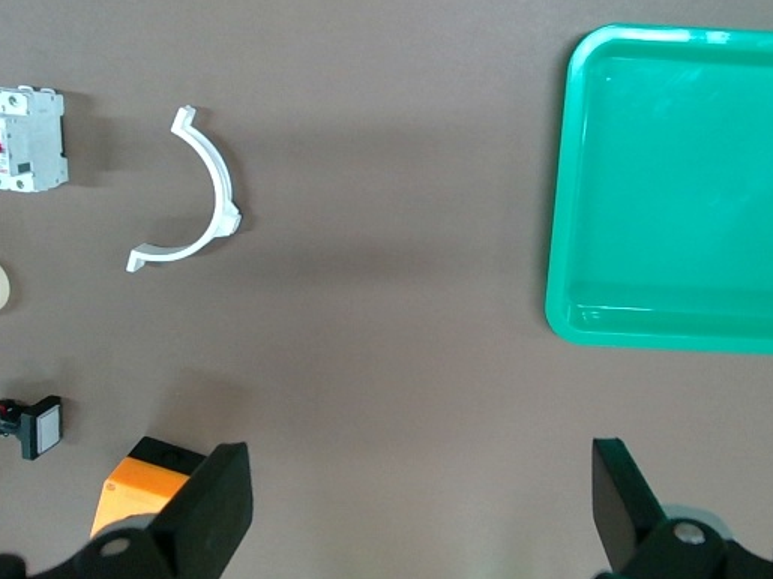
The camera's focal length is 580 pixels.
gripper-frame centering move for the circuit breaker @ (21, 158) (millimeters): 324 left, then 89 up
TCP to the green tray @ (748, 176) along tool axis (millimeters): 336
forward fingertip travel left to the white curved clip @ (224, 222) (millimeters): 336
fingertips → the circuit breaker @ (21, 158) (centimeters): 45
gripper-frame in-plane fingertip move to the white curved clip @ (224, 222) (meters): 0.19 left, then 0.04 up
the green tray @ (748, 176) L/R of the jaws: right
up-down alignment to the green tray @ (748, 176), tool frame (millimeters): 75 up
